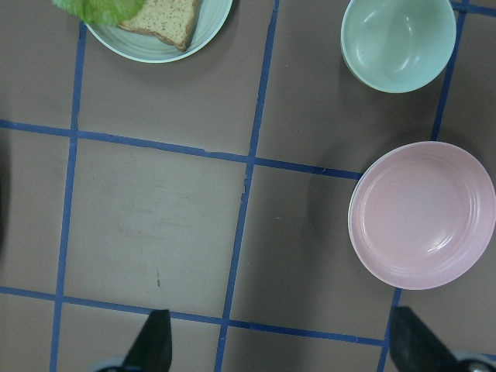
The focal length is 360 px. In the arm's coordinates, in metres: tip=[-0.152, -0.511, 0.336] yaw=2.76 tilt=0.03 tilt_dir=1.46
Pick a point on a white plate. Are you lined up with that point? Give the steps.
White plate: pixel (140, 48)
Spot straight below the gripper: (257, 195)
Error right in the image ≈ -0.149 m
Error up in the image ≈ 0.197 m
Image right, in the arm's axes = (cos(yaw), sin(yaw)) = (cos(2.76), sin(2.76)) = (-0.928, 0.372)
Image up, in the arm's axes = (-sin(yaw), cos(yaw)) = (-0.372, -0.928)
Move = error right * image right + error up * image up = -0.149 * (-0.928, 0.372) + 0.197 * (-0.372, -0.928) = (0.065, -0.238) m
Goal = tip + move = (-0.152, -0.511) + (0.065, -0.238) = (-0.087, -0.749) m
Distance to move = sqrt(0.065^2 + (-0.238)^2) = 0.247 m
Lined up (within 0.02 m)? 0.247 >= 0.02, so no
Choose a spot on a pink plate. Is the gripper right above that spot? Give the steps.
Pink plate: pixel (422, 211)
Spot straight below the gripper: (257, 195)
Error right in the image ≈ 0.231 m
Error up in the image ≈ -0.025 m
Image right, in the arm's axes = (cos(yaw), sin(yaw)) = (cos(2.76), sin(2.76)) = (-0.928, 0.372)
Image up, in the arm's axes = (-sin(yaw), cos(yaw)) = (-0.372, -0.928)
Move = error right * image right + error up * image up = 0.231 * (-0.928, 0.372) + (-0.025) * (-0.372, -0.928) = (-0.205, 0.109) m
Goal = tip + move = (-0.152, -0.511) + (-0.205, 0.109) = (-0.357, -0.402) m
Distance to move = sqrt((-0.205)^2 + 0.109^2) = 0.232 m
Lined up (within 0.02 m)? 0.232 >= 0.02, so no
